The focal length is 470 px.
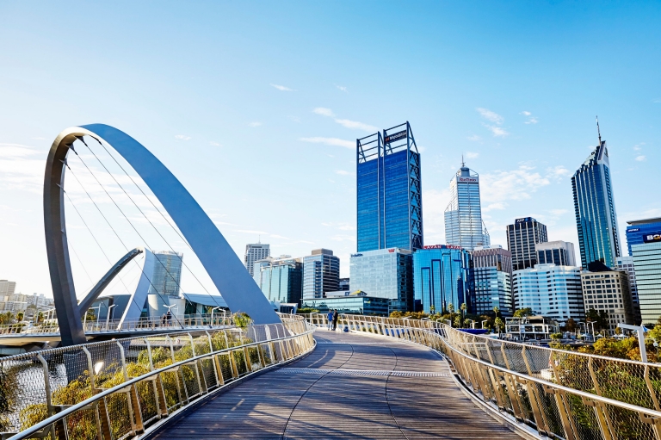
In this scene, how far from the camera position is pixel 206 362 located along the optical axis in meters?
9.36

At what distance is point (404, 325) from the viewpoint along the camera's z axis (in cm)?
2942

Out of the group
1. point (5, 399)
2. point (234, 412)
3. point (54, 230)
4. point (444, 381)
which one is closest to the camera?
point (5, 399)

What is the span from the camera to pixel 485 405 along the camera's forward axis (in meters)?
7.90

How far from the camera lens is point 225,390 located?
954 centimetres

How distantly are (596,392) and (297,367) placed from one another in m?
9.23

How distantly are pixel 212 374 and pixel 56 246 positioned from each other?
21.1m

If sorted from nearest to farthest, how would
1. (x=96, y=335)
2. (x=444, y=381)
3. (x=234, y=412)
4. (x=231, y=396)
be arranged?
(x=234, y=412) → (x=231, y=396) → (x=444, y=381) → (x=96, y=335)

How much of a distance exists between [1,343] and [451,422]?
46.3 meters

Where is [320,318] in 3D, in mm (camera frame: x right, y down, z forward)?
(-923, 9149, 44094)

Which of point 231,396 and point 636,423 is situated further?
point 231,396

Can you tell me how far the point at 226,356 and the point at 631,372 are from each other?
773cm

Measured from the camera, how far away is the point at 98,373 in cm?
644

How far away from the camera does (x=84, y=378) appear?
6656mm

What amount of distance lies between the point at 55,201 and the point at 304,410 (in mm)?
24483

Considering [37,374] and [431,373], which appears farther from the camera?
[431,373]

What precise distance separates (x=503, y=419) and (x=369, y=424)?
200 cm

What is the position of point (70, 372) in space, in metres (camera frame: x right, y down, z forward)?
(-3.65, 2.13, 6.62)

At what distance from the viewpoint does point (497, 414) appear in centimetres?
726

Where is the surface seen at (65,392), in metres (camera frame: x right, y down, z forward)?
(-3.94, 2.56, 7.04)

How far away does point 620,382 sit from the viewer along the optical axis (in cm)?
580

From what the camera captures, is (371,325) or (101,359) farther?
(371,325)

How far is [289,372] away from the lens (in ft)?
40.7
